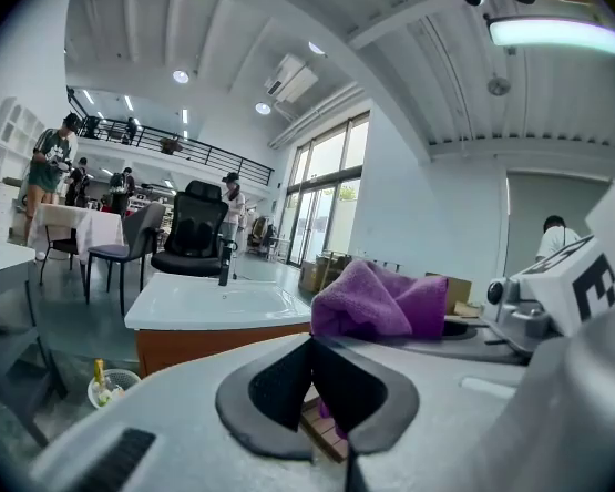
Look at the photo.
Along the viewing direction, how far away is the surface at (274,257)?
About 507.7 cm.

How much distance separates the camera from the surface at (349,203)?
About 364.2 cm.

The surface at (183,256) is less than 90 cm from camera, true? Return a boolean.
False

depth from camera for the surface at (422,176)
About 216.2 cm.

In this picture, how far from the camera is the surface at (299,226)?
About 493.1 cm.

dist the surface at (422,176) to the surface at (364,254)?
About 157.4 cm.

